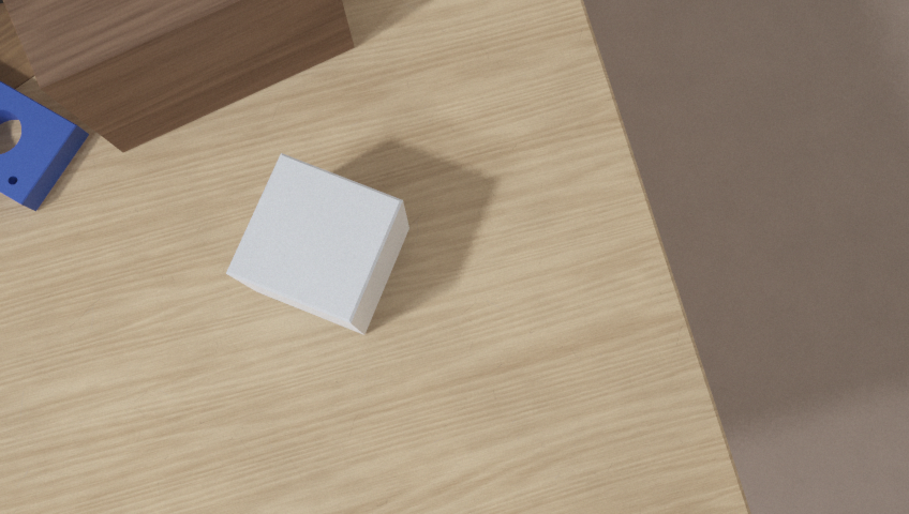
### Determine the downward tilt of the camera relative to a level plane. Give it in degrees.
79 degrees

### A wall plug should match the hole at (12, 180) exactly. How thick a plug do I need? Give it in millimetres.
4 mm

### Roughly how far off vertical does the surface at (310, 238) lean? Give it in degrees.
90 degrees

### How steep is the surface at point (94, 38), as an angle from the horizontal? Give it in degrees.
0 degrees

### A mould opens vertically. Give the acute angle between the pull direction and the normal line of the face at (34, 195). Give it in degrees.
89 degrees

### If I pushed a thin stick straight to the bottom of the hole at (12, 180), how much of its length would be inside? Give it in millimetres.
5 mm

